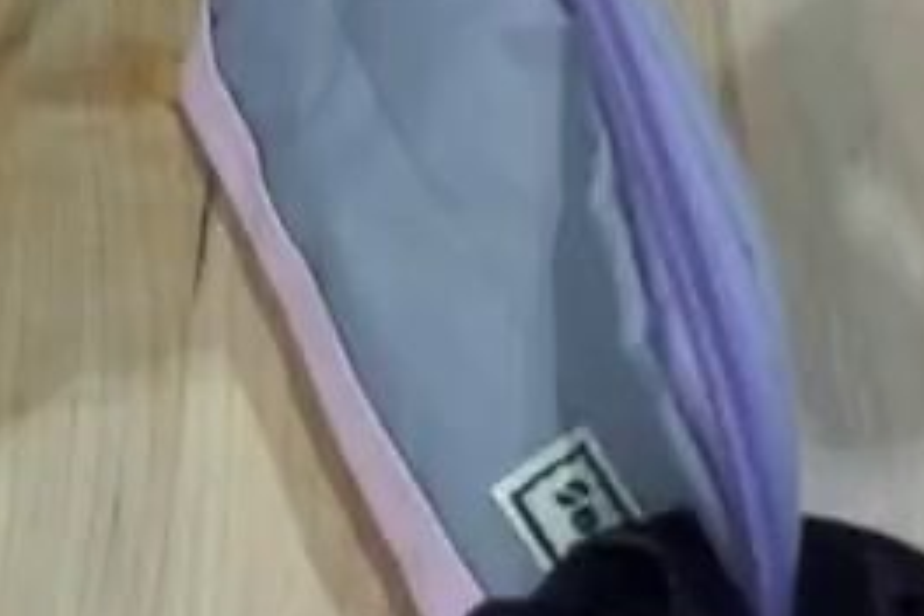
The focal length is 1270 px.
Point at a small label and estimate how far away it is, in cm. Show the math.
Location: (565, 498)
Endpoints: (516, 527), (611, 468)
Span in pixels = sqrt((611 - 516)^2 + (527 - 468)^2) = 112 px
Real span: about 1.8 cm
Depth = focal length * real span / span in pixels = 1270 * 1.8 / 112 = 20.4 cm
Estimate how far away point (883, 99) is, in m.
0.346
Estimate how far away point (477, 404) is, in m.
0.207
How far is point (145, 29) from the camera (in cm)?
31.6
